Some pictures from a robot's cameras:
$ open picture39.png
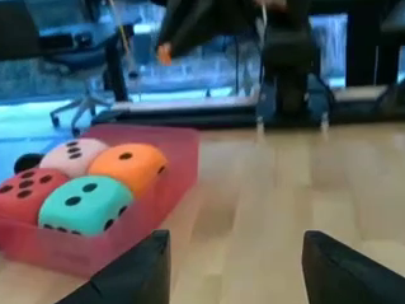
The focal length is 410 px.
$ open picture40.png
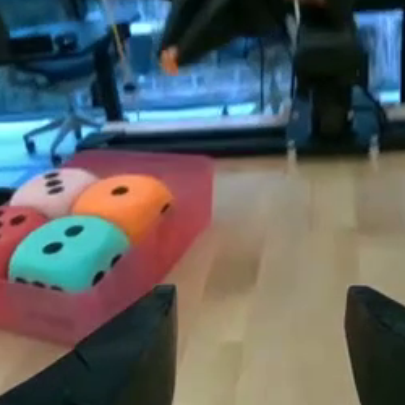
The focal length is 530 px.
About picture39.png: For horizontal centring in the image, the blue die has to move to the right.
